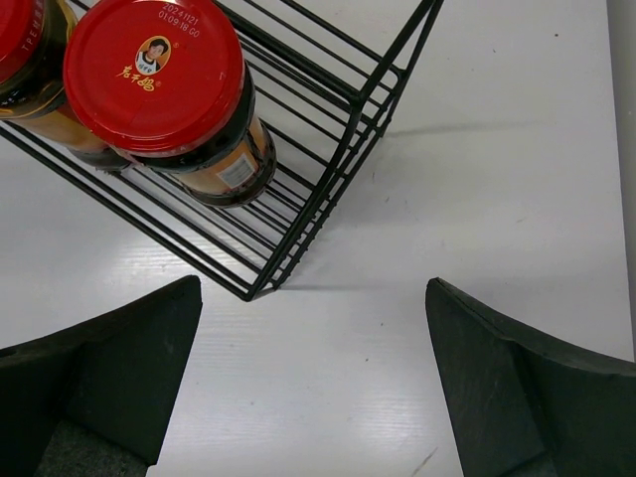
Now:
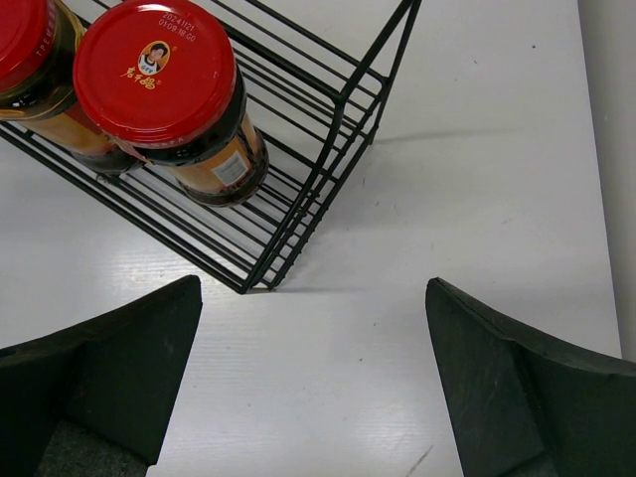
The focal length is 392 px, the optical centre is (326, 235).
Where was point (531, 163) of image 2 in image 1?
[548, 160]
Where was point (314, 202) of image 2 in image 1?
[324, 199]
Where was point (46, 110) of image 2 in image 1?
[37, 108]
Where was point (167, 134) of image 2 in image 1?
[168, 143]
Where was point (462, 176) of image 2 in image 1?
[476, 172]
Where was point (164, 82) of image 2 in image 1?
[164, 84]
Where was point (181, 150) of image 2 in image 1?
[184, 158]
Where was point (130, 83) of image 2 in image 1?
[127, 85]
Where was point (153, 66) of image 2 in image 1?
[152, 64]
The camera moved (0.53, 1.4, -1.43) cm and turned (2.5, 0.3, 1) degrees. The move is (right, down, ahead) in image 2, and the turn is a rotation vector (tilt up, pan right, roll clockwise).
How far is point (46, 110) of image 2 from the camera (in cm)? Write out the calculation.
Same point in image 1: (37, 108)
Lens distortion: small
Corrected for the turn = (37, 108) rotated by (-2.5, -0.3, -1) degrees = (36, 131)
Disparity in y = 131 − 110 = 21 px
Pixels from centre = 131 − 235 = -104 px
Depth = (focal length × move down − pixels from centre × move ahead) ÷ disparity = (392 × 1.4 − (-104) × (-1.43)) ÷ 21 = (548.8 − 148.72) ÷ 21 = 400.08 ÷ 21 = 19.1 cm
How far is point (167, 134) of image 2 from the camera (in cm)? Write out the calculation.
Same point in image 1: (168, 143)
Lens distortion: small
Corrected for the turn = (168, 143) rotated by (-2.5, -0.3, -1) degrees = (166, 163)
Disparity in y = 163 − 134 = 29 px
Pixels from centre = 163 − 235 = -72 px
Depth = (focal length × move down − pixels from centre × move ahead) ÷ disparity = (392 × 1.4 − (-72) × (-1.43)) ÷ 29 = (548.8 − 102.96) ÷ 29 = 445.84 ÷ 29 = 15.4 cm
